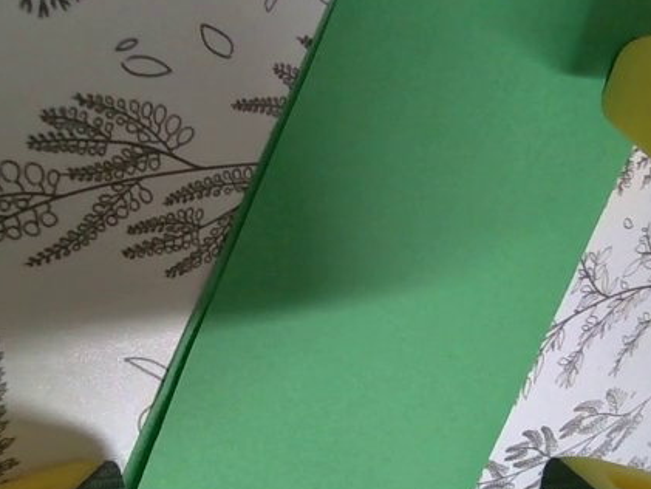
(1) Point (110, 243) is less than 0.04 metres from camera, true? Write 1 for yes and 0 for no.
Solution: 0
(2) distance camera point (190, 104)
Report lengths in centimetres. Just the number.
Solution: 8.2
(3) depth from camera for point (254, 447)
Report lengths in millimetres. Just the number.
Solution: 109
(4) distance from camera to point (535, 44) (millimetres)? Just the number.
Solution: 115
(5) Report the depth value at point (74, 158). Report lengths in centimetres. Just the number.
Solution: 7.5
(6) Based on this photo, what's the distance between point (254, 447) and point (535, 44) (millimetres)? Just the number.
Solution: 92
